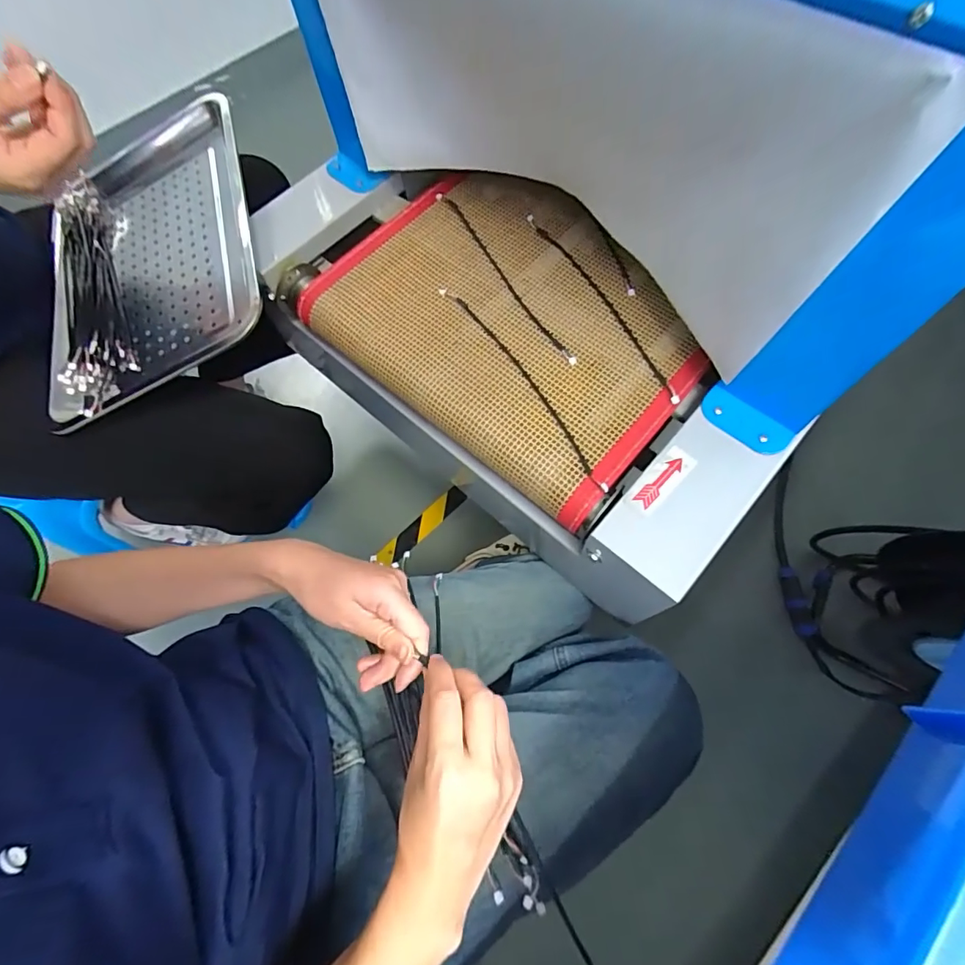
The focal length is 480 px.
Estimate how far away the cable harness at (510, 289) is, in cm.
54.0
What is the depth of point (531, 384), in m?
0.473
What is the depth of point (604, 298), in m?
0.509
